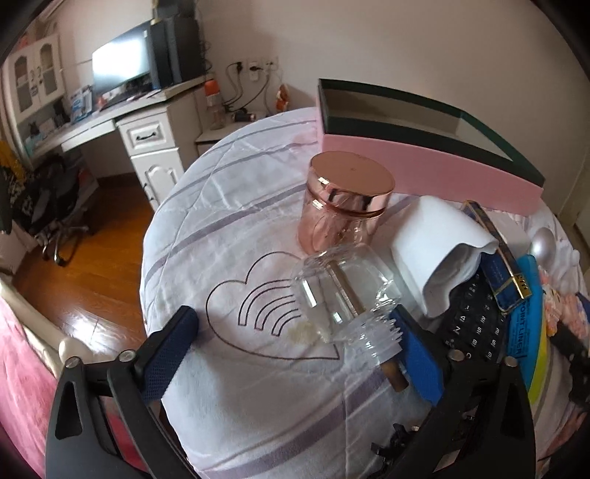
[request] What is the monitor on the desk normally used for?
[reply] It is normally used for displaying images and text from a computer.
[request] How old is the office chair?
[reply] I can't tell the chair's age from the photo.
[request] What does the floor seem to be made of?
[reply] Polished brown wood
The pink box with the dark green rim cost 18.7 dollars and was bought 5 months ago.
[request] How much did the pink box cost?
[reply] 18.7 dollars
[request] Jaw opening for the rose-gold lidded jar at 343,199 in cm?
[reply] 4.0 cm.
